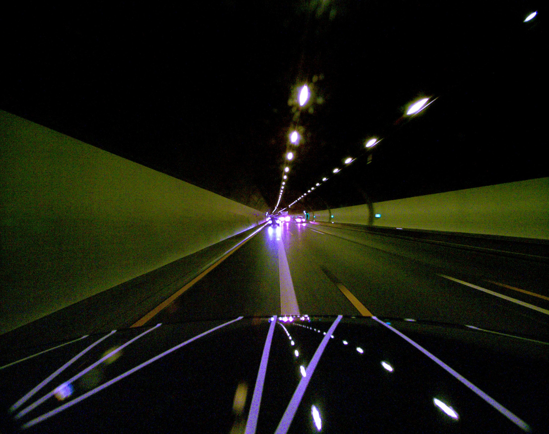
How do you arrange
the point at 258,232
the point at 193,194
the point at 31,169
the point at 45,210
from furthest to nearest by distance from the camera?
the point at 258,232 → the point at 193,194 → the point at 45,210 → the point at 31,169

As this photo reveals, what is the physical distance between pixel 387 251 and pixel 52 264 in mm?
10762

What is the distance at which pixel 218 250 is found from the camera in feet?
31.0

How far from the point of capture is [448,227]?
1439 centimetres

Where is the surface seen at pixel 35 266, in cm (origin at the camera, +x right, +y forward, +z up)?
(-377, 303, -74)

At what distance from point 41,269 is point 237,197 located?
46.9 ft

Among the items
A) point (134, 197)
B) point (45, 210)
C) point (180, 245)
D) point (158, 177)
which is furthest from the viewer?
point (180, 245)

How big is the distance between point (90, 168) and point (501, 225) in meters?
18.2

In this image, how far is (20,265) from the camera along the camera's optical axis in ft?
9.40

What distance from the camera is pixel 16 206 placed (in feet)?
9.44

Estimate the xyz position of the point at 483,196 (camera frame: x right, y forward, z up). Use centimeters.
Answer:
(1284, 1194, 138)

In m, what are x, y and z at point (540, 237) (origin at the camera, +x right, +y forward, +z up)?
(12.83, 9.35, -0.87)

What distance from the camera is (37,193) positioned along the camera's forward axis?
123 inches

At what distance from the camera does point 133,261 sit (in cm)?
497

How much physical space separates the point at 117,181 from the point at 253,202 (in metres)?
23.5

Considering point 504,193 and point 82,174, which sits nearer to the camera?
point 82,174

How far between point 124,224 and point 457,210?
19.1 m

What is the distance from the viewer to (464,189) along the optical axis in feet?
42.3

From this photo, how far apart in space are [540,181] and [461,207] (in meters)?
4.37

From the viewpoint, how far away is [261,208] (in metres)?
43.3

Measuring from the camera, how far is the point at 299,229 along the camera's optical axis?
82.9 ft

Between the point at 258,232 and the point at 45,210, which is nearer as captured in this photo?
the point at 45,210

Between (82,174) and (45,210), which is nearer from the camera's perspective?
(45,210)
